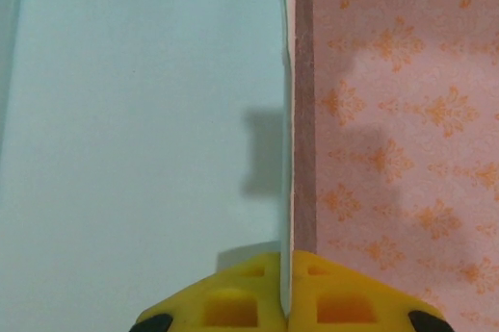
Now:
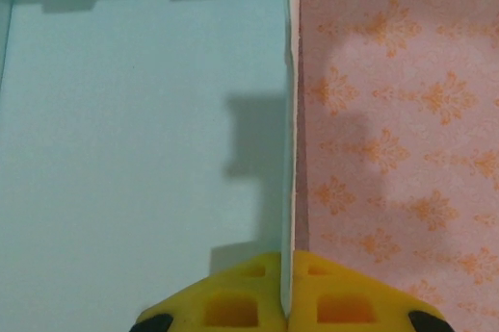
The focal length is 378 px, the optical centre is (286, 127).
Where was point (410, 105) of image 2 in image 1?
[415, 117]
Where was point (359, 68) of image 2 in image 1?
[367, 82]
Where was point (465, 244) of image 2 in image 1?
[468, 254]
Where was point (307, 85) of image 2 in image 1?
[318, 96]
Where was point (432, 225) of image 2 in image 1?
[435, 234]
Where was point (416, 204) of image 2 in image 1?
[420, 213]
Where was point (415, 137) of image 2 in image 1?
[419, 148]
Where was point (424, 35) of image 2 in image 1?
[428, 51]
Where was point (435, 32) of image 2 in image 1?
[439, 49]
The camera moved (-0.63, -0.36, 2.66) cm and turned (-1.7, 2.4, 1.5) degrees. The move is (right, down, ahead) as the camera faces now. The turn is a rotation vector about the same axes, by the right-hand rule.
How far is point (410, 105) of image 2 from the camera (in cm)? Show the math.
Same point in image 1: (415, 117)
Lens distortion: small
Without the rotation = (415, 117) rotated by (1.7, -2.4, -1.5) degrees = (397, 103)
Shift in x = 397 − 410 = -13 px
Pixels from centre = 397 − 286 = 111 px
Depth = (focal length × move right − pixels from centre × move ahead) ÷ shift = (378 × (-0.63) − 111 × 2.66) ÷ (-13) = (-238.14 − 295.26) ÷ (-13) = -533.4 ÷ (-13) = 41.0 cm
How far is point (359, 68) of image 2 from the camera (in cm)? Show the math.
Same point in image 1: (367, 82)
Lens distortion: small
Without the rotation = (367, 82) rotated by (1.7, -2.4, -1.5) degrees = (350, 69)
Shift in x = 350 − 359 = -9 px, too small to triangulate
Depth by eye ≈ 41.7 cm
